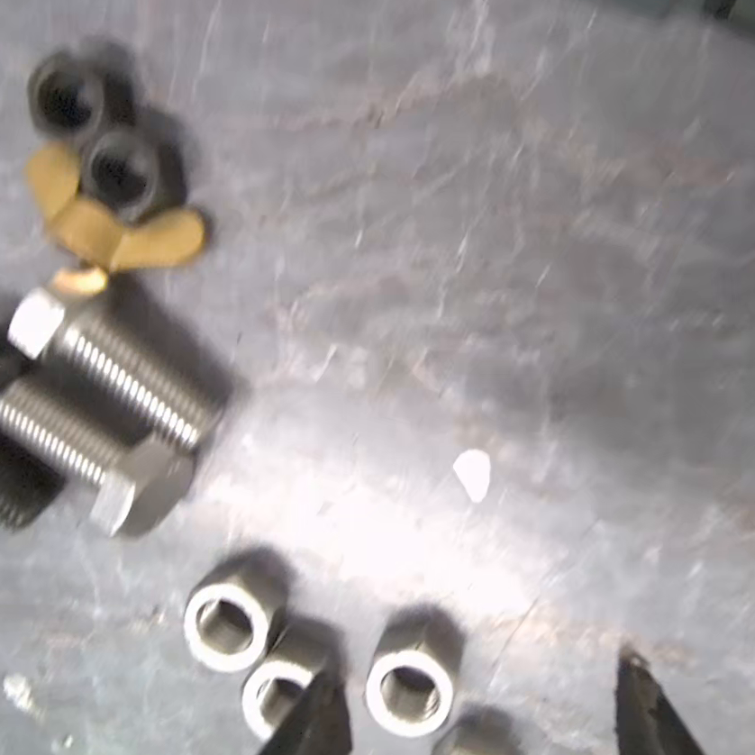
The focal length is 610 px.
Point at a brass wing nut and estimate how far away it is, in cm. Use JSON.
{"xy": [161, 243], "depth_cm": 16.0}
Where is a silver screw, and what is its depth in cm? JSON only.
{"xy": [143, 473], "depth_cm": 15.6}
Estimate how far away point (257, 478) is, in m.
0.17
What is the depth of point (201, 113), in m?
0.16
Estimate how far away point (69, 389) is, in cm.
17.4
